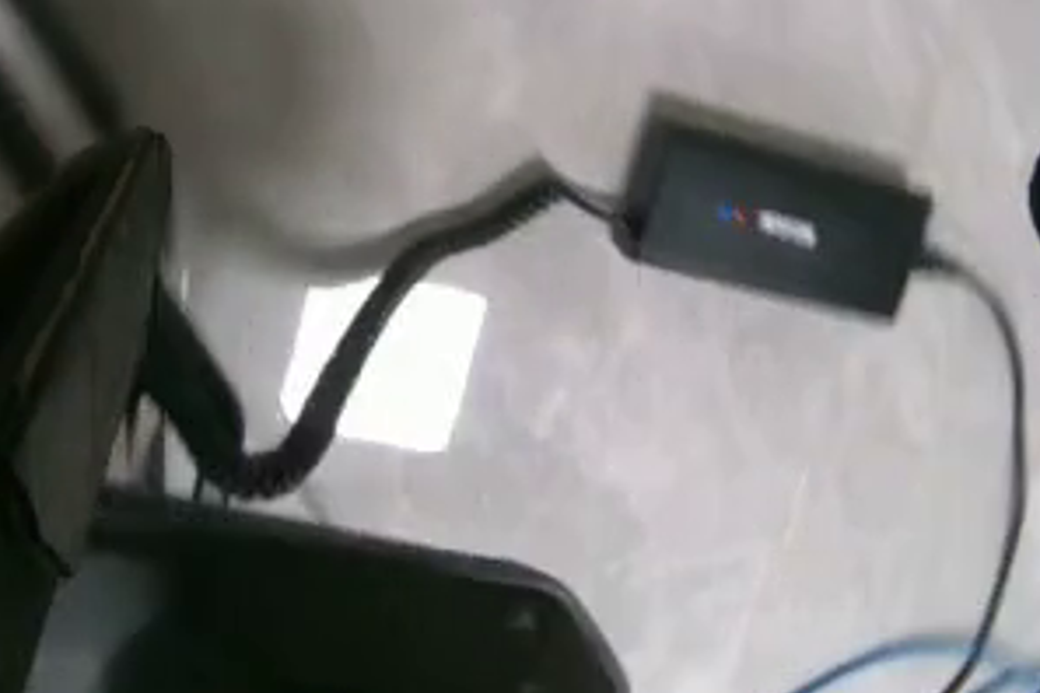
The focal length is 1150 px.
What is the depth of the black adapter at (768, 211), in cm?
84.8
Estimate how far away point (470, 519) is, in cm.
81.7
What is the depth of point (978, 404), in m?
0.887
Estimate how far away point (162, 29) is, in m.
0.718
